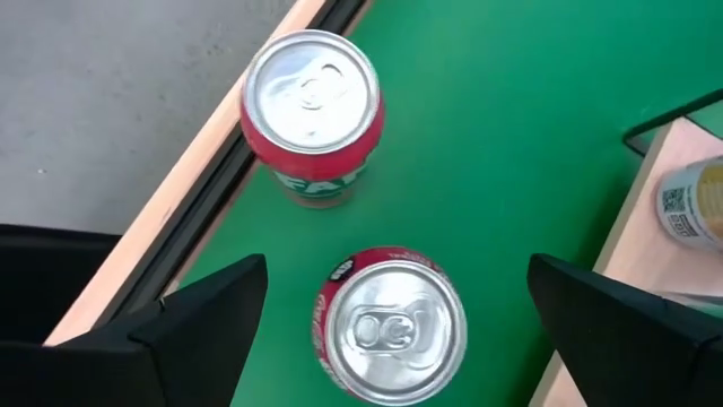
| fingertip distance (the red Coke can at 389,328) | 3.6 cm. |
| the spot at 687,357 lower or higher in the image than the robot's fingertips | Lower. |
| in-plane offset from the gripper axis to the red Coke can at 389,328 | 0.1 cm to the left; 3.3 cm down. |
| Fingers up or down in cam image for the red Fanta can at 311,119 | Up. |
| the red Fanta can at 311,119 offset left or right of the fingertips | 3.2 cm to the left. |
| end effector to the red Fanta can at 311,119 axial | 5.1 cm. |
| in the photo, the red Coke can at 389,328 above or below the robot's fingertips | Below. |
